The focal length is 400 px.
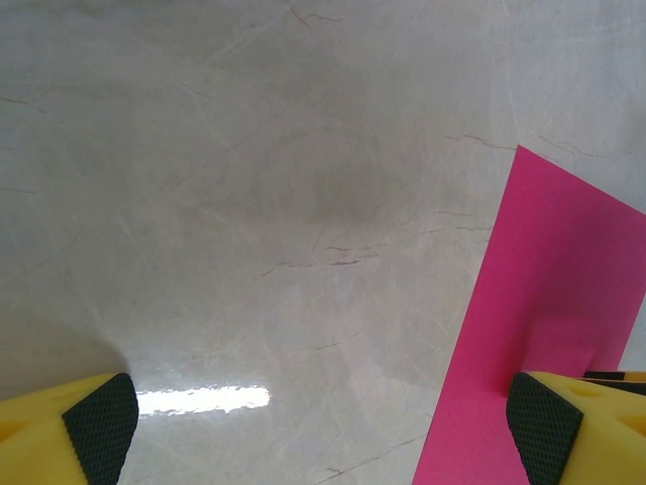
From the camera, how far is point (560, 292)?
20.0 cm

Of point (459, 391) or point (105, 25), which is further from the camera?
point (459, 391)

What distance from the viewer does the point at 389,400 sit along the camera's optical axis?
14.7 cm

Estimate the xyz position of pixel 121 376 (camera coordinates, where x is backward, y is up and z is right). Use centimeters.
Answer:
(-8.8, -3.0, -4.4)

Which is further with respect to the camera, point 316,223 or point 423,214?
point 423,214

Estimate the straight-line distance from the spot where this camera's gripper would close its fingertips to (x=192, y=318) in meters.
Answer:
0.036

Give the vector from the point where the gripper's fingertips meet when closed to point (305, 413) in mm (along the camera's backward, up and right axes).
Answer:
(-34, -19, -5)

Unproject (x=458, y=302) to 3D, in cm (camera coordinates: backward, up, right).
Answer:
(-15.6, -2.3, 5.6)

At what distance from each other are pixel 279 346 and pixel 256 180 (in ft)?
0.158

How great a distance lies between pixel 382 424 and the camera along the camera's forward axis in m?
0.148

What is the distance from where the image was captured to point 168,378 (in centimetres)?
9.9

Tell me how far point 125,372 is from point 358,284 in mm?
69

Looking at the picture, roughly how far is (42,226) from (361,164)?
3.12 inches

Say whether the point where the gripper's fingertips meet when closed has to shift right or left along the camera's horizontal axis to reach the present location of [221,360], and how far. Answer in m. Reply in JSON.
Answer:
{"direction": "left", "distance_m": 0.026}

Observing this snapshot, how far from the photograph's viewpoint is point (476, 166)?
0.467 ft

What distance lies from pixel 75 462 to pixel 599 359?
0.288 metres

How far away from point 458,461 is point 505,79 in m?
0.168

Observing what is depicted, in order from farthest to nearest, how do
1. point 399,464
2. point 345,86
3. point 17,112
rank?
point 399,464
point 345,86
point 17,112

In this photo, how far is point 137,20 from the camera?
7.8 centimetres

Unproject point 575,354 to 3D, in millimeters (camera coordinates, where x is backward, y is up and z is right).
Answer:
(-229, -64, 151)

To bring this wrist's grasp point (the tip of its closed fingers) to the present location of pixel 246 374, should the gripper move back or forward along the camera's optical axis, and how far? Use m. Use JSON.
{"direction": "forward", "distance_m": 0.018}

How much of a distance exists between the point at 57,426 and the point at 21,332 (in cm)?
2.4

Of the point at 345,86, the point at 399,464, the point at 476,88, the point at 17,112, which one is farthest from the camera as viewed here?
the point at 399,464

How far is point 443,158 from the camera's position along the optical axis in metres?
0.132

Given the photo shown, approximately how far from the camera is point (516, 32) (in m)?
0.137

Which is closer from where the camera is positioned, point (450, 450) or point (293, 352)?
point (293, 352)

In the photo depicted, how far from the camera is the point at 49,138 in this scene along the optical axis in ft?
0.245
